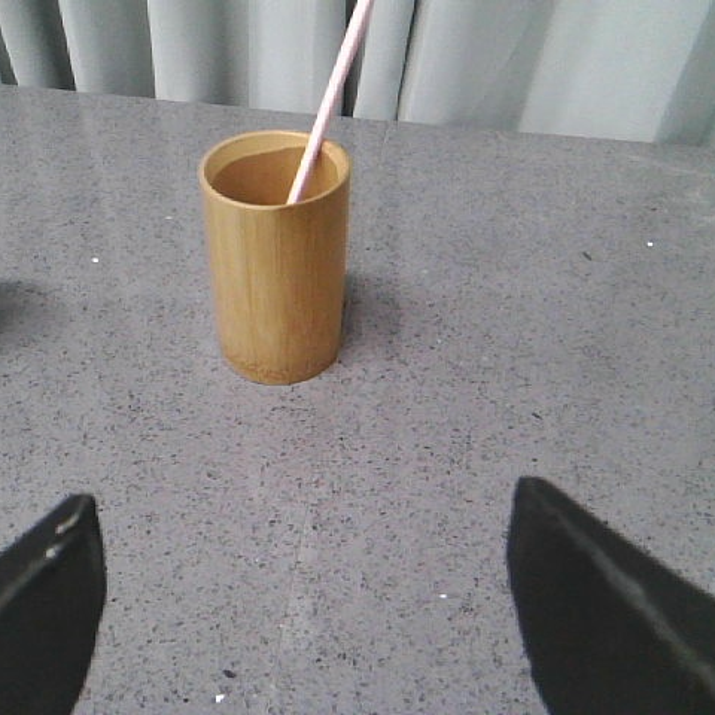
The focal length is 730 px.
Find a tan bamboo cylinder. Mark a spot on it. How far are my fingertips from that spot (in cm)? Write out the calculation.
Where the fingertips would meet: at (319, 541), depth ≈ 11.7 cm
Tan bamboo cylinder: at (273, 255), depth ≈ 37.7 cm
Forward = object depth - fingertip depth = 37.7 - 11.7 = 26.0 cm
Right of the fingertips ≈ -1.7 cm
Down from the fingertips ≈ -7.6 cm
Total distance = √(forward² + right² + down²) = √(26.0² + (-1.7)² + (-7.6)²) = 27.1 cm
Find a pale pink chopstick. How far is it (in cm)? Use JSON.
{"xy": [334, 91], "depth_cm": 40.1}
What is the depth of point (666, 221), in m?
0.58
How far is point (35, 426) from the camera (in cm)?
42.5
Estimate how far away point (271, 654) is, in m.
0.33
